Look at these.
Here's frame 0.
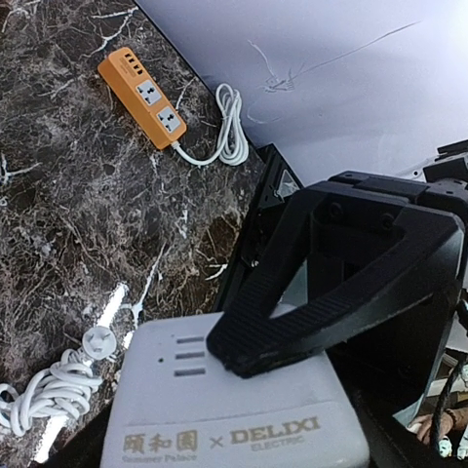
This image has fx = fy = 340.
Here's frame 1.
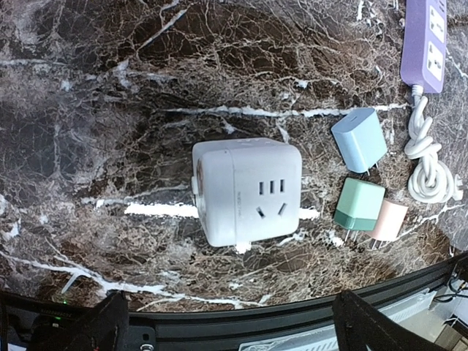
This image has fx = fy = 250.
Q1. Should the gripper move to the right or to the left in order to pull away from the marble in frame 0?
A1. Right.

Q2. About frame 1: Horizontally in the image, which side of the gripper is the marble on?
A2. Left.

